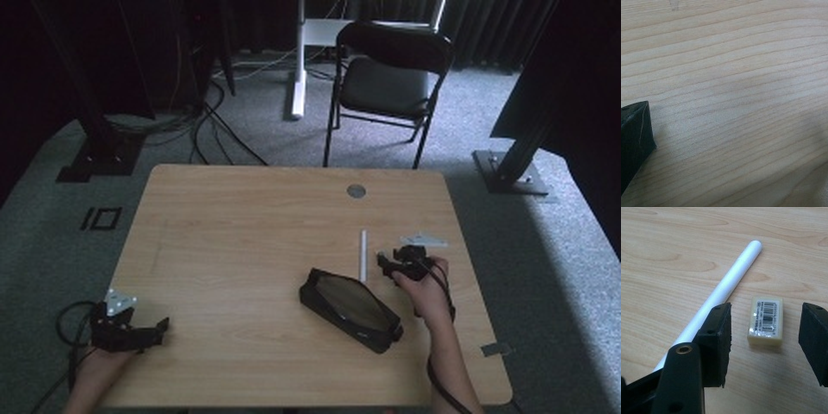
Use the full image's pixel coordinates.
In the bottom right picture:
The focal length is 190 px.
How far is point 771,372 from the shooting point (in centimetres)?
11.6

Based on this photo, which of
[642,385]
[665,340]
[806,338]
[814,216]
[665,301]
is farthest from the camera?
[814,216]

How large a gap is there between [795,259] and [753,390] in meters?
0.12

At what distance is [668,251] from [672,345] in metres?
0.11

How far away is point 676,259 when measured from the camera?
191mm

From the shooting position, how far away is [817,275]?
148mm

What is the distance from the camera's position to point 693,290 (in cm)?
16.5

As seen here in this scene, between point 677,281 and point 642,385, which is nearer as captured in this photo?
point 642,385

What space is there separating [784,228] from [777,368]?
142 mm

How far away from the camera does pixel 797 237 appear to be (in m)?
0.18

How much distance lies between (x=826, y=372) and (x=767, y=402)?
50 millimetres

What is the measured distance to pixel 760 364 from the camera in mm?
120

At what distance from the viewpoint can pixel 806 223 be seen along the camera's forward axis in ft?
0.61

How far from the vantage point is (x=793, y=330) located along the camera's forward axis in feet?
0.42

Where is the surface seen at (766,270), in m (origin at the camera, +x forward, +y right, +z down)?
(0.161, 0.037, -0.035)

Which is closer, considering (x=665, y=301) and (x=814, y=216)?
(x=665, y=301)

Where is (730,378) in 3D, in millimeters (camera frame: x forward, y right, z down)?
(120, 4, 43)
